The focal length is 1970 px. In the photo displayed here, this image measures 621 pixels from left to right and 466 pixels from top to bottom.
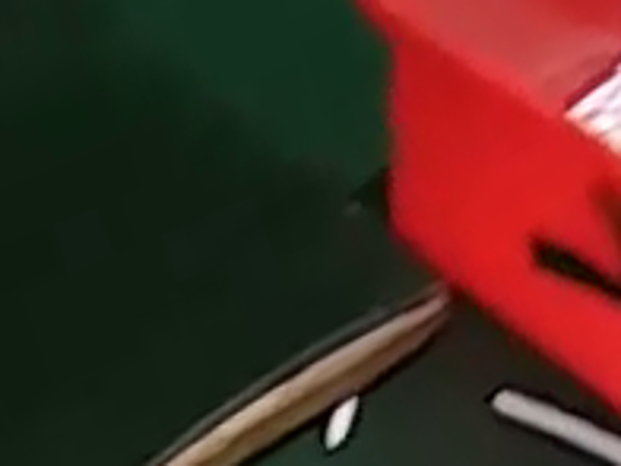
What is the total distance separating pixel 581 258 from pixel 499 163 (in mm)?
24

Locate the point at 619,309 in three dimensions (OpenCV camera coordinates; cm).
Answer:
(6.0, 1.5, 38.3)

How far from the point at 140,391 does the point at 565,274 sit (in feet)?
0.323

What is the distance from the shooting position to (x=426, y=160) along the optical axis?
40.2 centimetres

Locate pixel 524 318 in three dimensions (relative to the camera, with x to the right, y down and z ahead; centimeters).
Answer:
(4.4, 1.8, 40.8)

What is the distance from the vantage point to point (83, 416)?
427 mm

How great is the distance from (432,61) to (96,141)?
94 millimetres

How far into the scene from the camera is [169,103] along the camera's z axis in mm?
437

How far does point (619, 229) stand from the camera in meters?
0.366

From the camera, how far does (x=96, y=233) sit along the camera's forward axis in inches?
17.05

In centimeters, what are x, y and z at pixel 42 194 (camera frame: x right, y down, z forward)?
(-5.9, -0.8, 43.6)

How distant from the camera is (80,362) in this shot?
1.407 feet

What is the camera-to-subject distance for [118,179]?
0.435 meters

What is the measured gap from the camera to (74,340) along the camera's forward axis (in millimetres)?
430

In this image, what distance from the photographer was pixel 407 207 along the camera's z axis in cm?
41.6
